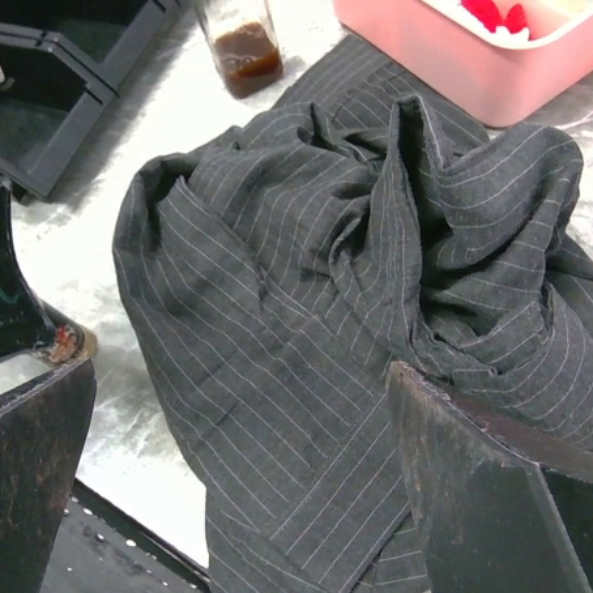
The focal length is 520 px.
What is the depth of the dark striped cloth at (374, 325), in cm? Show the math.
Physical size ≈ 27.5 cm
Edges: (158, 394), (588, 258)
Size in pixels = √((588 − 158)² + (394 − 258)²) = 451 px
Depth = focal length × physical size / size in pixels = 520 × 27.5 / 451 = 31.7 cm
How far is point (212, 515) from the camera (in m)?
0.307
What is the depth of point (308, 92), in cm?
43.7
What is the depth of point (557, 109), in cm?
38.6
